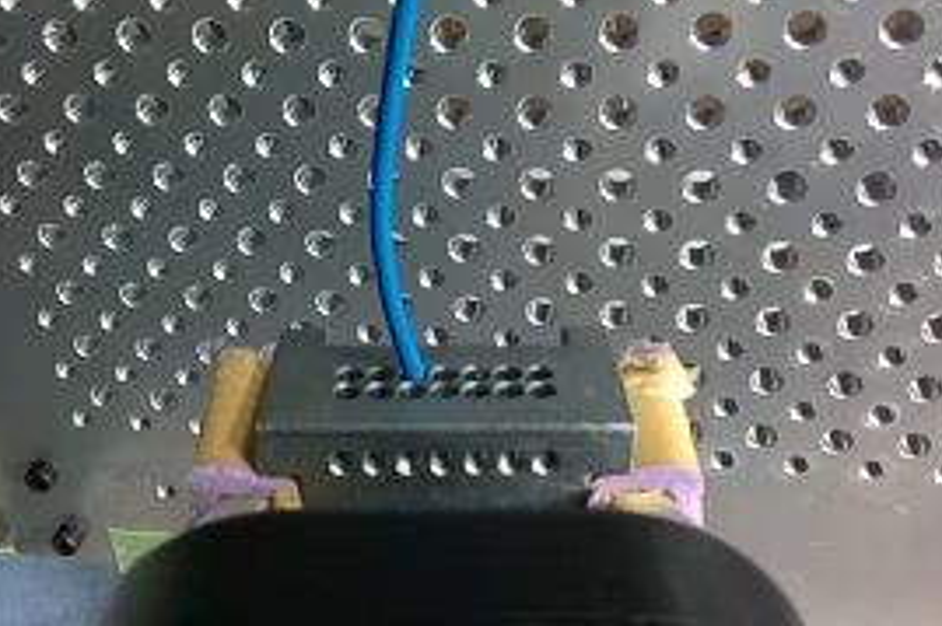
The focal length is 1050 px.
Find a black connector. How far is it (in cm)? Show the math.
Location: (442, 417)
Edges: (256, 425), (623, 415)
Size in the image = sqrt((623 - 256)^2 + (425 - 415)^2) = 367 px
Actual size: about 3.8 cm
Depth = focal length * actual size / size in the image = 1050 * 3.8 / 367 = 10.9 cm
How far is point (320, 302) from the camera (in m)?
0.297
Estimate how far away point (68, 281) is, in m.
0.309
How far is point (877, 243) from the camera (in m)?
0.257
